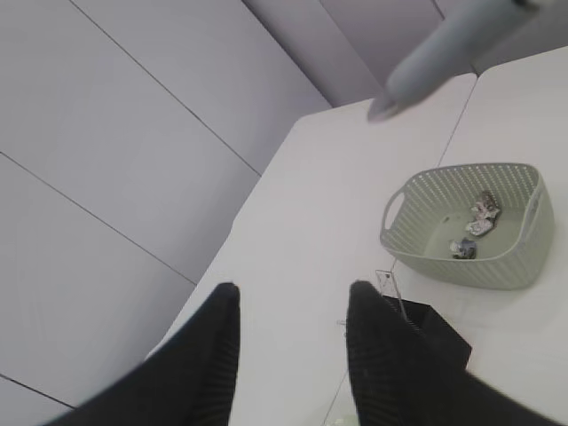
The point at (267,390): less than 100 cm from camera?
yes
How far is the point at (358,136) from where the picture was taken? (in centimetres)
~105.6 cm
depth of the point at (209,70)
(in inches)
~50.8 in
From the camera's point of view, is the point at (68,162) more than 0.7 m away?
yes
